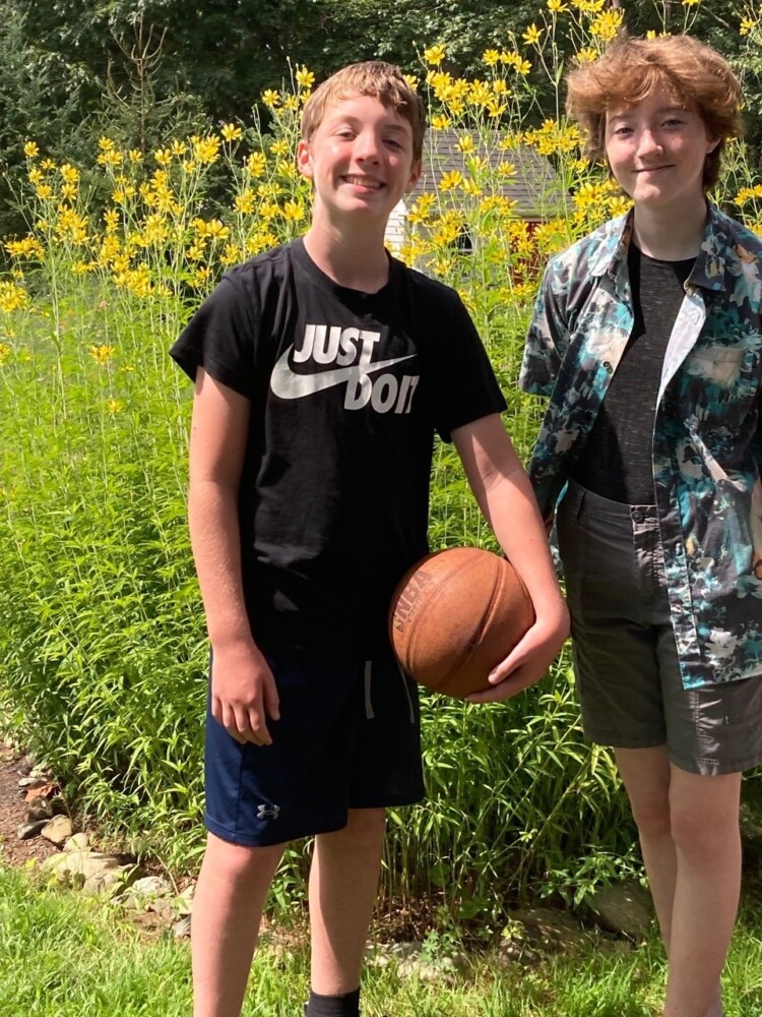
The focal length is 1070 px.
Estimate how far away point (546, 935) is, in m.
3.34
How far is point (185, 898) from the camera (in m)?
3.42
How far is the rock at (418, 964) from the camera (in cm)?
318.8
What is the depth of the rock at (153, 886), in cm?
360.4
